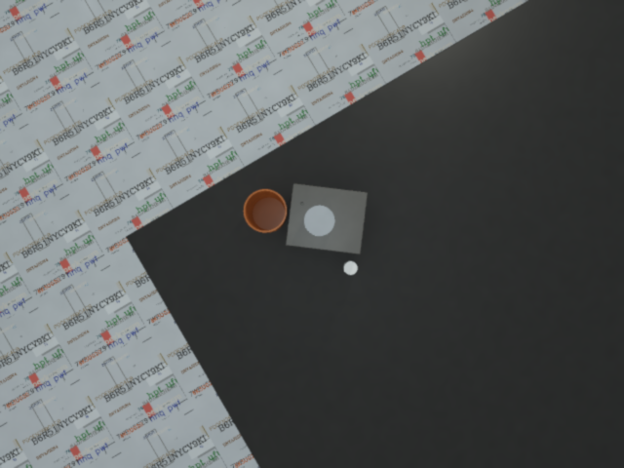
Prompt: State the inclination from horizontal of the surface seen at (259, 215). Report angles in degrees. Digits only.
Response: 1

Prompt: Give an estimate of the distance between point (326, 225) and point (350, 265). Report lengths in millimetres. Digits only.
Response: 104

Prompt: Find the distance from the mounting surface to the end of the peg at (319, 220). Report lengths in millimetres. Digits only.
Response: 23

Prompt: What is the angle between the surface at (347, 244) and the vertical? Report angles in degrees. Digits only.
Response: 90

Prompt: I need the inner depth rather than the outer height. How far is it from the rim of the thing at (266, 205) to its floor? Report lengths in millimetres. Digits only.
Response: 65

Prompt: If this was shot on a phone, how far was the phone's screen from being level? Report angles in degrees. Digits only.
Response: 2

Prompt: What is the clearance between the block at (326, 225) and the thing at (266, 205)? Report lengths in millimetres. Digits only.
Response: 5

